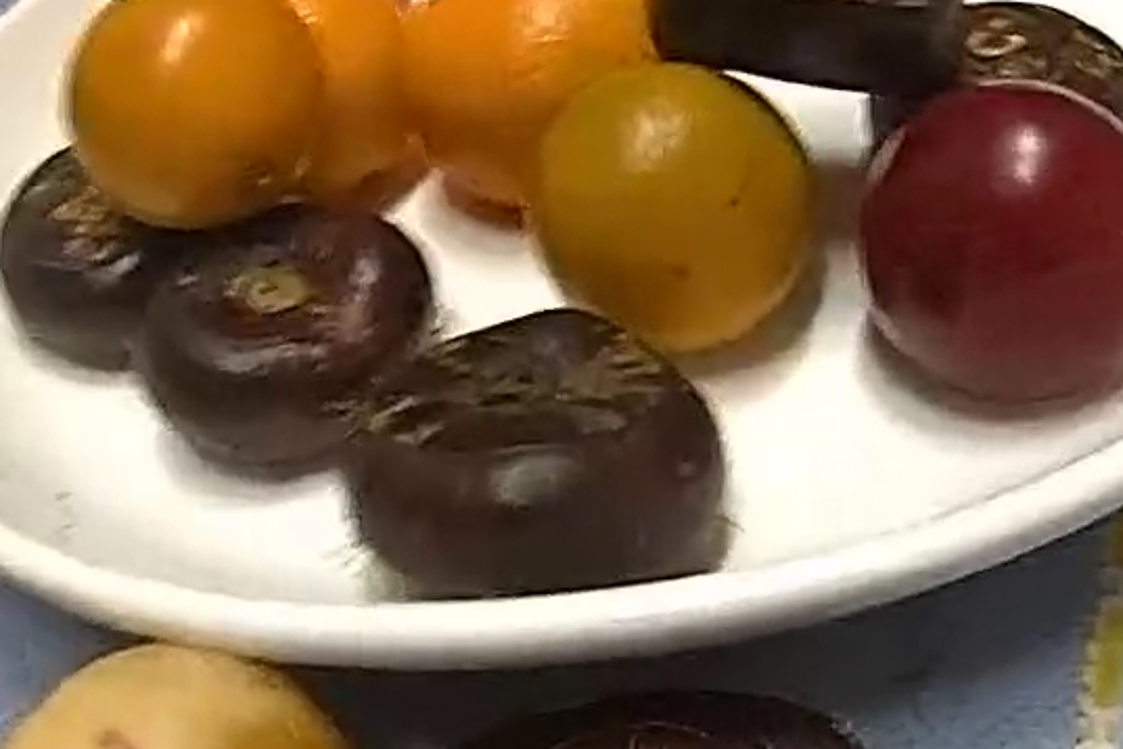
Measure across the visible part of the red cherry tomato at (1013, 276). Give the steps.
Real size ≈ 3.8 cm
Endpoints: (1013, 84), (1013, 402)
Apparent size = 402 − 84 = 318 px
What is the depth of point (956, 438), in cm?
15.6
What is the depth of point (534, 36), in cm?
17.3
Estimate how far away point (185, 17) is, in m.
0.154
